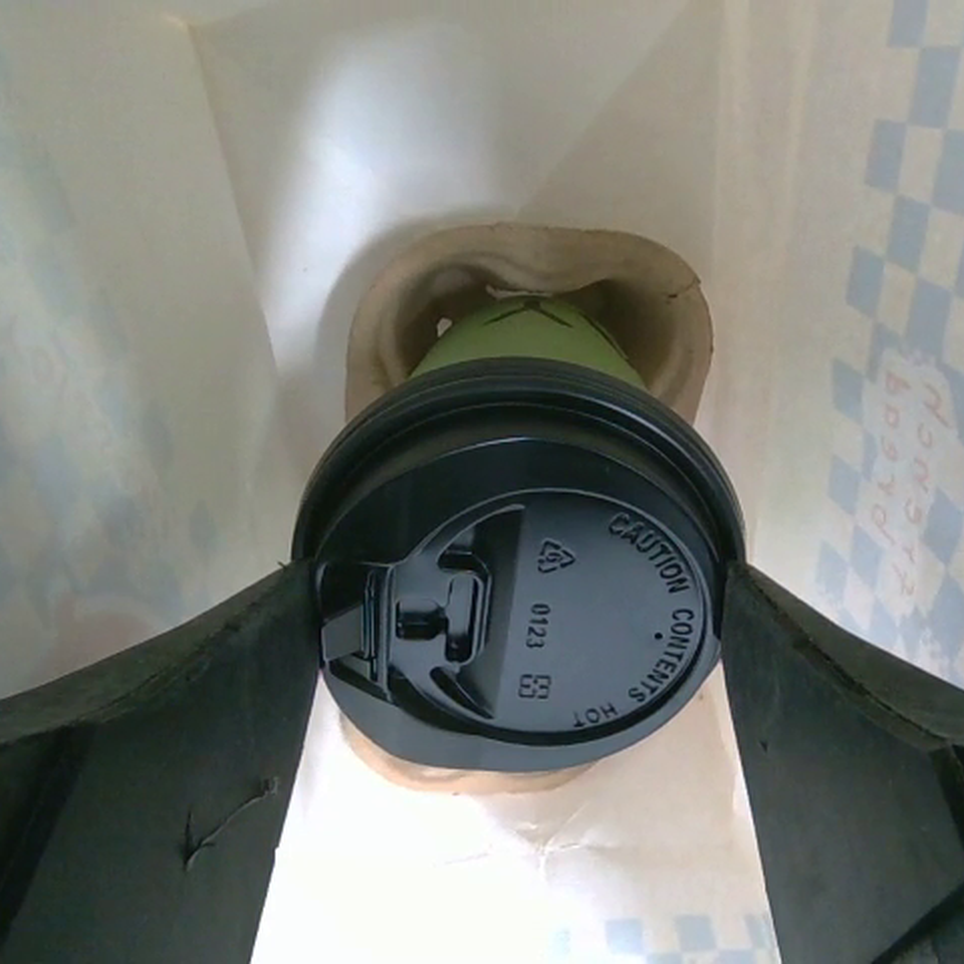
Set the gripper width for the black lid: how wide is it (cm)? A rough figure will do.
8 cm
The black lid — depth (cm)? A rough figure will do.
13 cm
